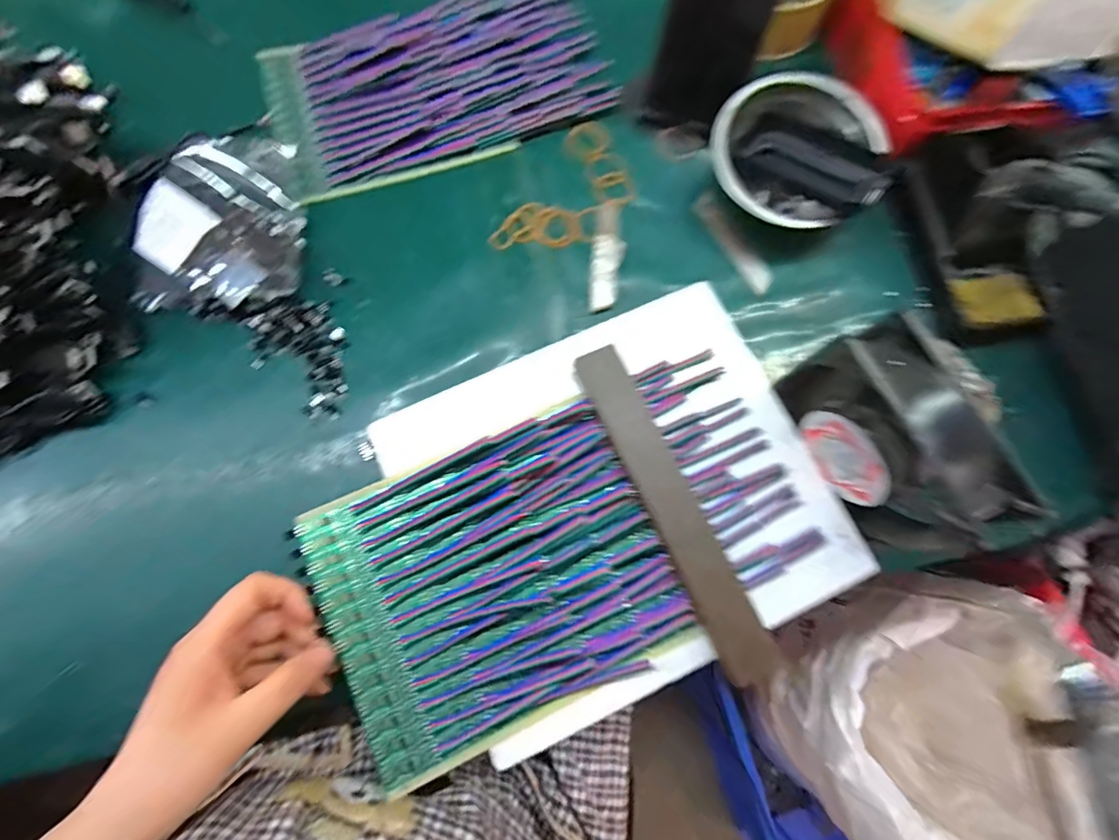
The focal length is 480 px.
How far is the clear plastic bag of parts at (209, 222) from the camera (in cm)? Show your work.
Edge pixels: (229, 135), (229, 310)
True size ~ 13.4 cm
Apparent size = 310 - 135 = 175 px
Distance from the camera = focal length * true size / apparent size = 480 * 13.4 / 175 = 36.8 cm
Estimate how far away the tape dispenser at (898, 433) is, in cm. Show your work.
Edge pixels: (864, 328), (986, 550)
True size ~ 14.5 cm
Apparent size = sqrt((986 - 864)**2 + (550 - 328)**2) = 253 px
Distance from the camera = focal length * true size / apparent size = 480 * 14.5 / 253 = 27.5 cm
